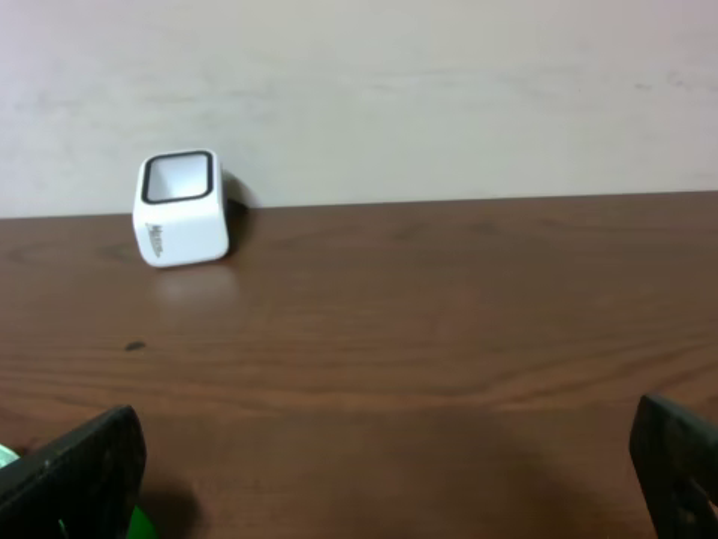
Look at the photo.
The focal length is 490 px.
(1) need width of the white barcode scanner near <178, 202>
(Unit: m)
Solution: 0.087 m, roughly.
